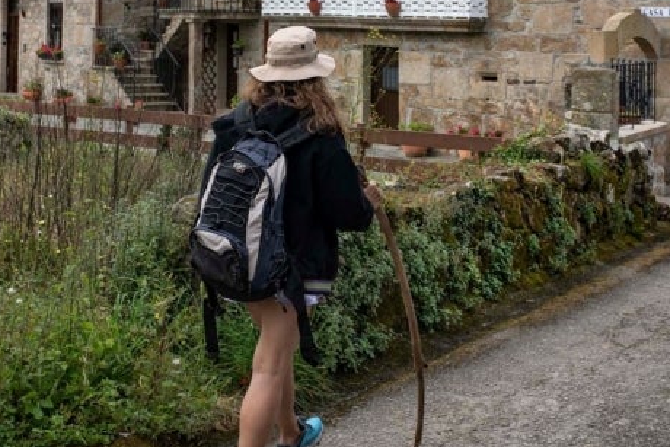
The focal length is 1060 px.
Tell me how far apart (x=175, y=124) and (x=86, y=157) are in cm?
172

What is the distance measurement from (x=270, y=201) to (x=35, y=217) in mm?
2903

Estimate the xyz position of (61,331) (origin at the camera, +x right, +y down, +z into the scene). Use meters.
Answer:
(-1.16, 0.46, 4.47)

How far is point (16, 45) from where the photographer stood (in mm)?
28917

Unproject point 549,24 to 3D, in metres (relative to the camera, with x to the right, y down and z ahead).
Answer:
(3.68, -3.42, 18.07)

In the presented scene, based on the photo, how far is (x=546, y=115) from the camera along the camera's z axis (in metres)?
10.8

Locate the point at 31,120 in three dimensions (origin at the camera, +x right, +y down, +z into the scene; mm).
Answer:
(-2737, -931, 9447)

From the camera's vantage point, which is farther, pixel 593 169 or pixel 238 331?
pixel 593 169

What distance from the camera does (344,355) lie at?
17.4ft

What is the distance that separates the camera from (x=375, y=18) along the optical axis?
20033 mm

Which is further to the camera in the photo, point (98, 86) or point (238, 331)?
point (98, 86)

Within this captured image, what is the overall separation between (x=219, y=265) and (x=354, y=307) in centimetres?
197

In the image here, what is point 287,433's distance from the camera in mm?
4105

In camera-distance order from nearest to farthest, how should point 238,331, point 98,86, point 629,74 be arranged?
1. point 238,331
2. point 629,74
3. point 98,86

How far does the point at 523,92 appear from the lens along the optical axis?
18580mm

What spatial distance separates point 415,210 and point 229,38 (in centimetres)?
1942

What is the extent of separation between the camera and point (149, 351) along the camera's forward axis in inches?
181

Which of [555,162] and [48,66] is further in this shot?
[48,66]

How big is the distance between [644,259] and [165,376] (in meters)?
5.37

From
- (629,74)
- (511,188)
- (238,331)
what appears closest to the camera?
(238,331)

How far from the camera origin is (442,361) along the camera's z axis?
18.7 feet

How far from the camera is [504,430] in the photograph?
467 centimetres

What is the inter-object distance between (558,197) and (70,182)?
3.64m
